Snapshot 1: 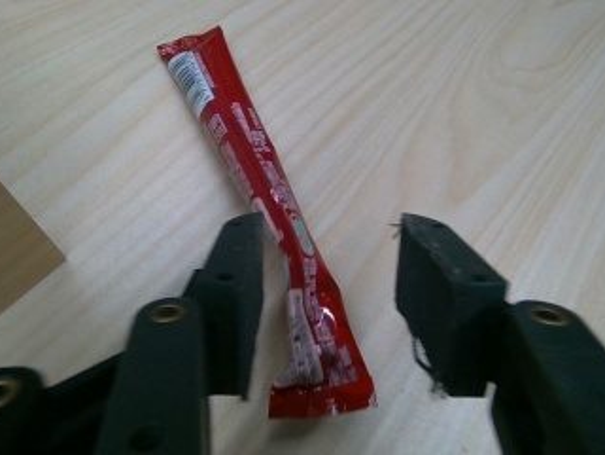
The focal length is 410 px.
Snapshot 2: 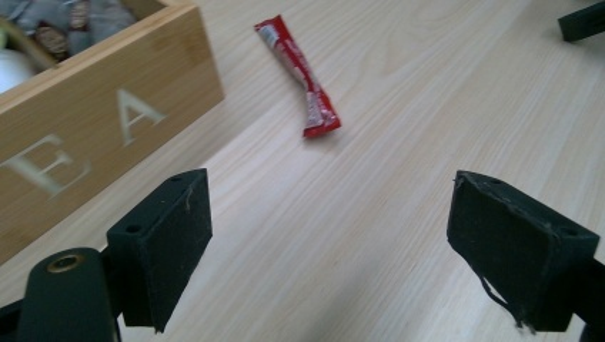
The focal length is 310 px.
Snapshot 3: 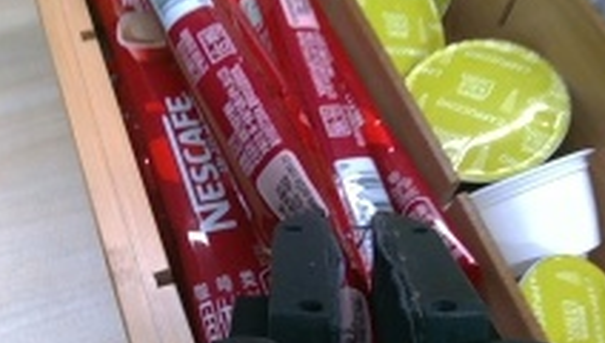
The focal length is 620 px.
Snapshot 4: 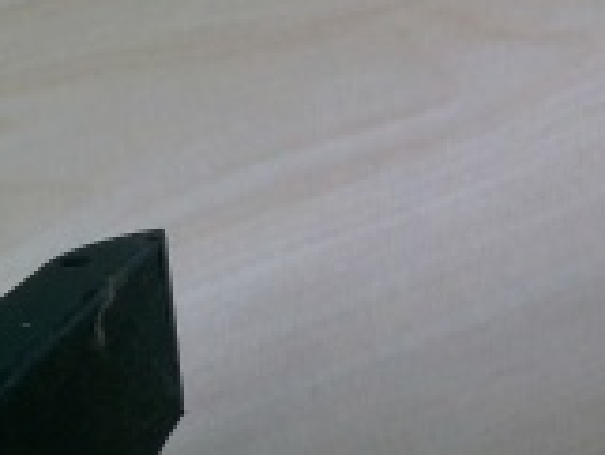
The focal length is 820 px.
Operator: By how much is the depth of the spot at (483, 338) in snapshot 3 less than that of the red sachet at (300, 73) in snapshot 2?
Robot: 16.5 cm.
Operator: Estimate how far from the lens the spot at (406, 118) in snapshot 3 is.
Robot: 16.1 cm.
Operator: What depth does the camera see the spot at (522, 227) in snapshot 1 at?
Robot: 15.3 cm.
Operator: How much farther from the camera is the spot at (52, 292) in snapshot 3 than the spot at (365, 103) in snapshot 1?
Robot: 2.6 cm.
